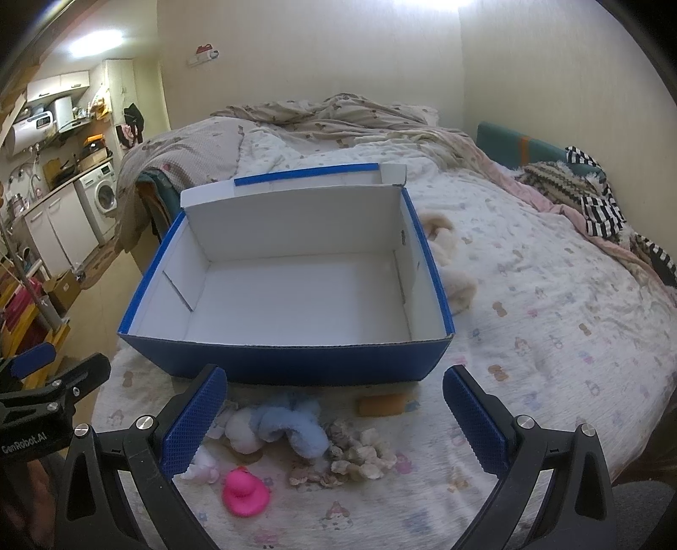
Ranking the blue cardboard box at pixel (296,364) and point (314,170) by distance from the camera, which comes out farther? point (314,170)
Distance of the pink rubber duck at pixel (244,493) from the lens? 6.7 in
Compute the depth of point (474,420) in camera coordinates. 3.0 in
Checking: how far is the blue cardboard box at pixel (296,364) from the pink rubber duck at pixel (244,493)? 5.3 in
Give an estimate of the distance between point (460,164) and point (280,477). 47.4 in
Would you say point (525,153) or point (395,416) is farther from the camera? point (525,153)
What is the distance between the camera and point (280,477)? 8.2 in
